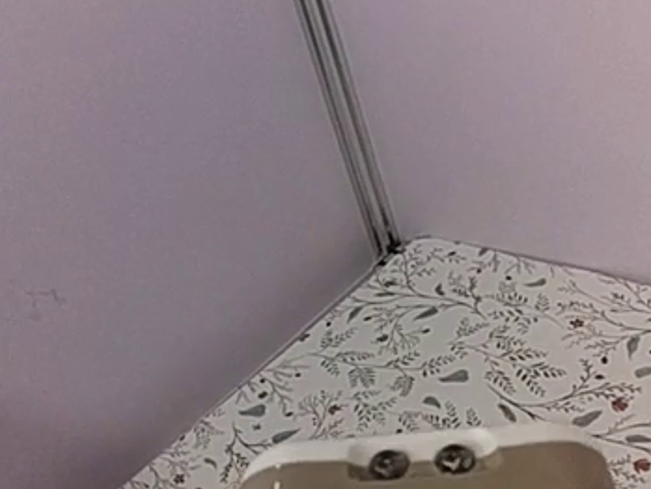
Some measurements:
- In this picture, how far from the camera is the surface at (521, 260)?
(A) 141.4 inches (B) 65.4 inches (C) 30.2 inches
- (C)
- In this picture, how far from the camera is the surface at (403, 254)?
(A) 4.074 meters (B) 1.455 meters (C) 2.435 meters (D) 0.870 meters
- (D)
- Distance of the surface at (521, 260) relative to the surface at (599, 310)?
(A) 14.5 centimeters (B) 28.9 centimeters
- (A)
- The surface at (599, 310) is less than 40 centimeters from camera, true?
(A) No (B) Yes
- (A)
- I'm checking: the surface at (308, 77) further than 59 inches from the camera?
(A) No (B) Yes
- (A)
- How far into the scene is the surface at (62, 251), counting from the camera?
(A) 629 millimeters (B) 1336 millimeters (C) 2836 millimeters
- (A)
